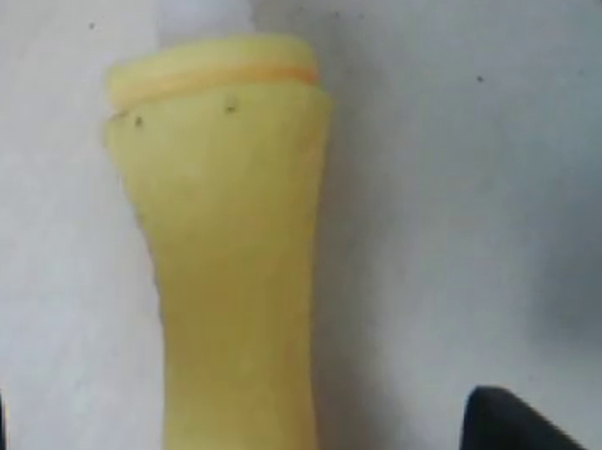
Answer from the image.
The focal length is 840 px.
What's the distance to the spot at (46, 242) from the camera position? 0.170 m
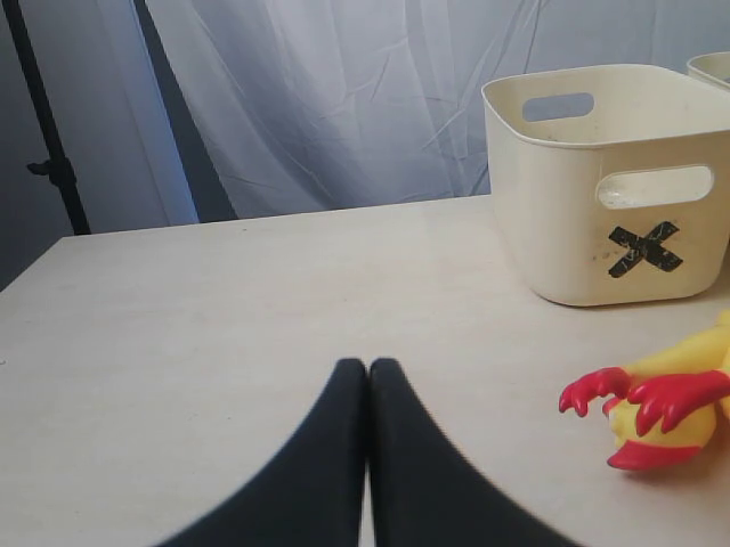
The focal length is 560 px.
What's the distance to the spot at (23, 279) from the camera position? 0.628 m
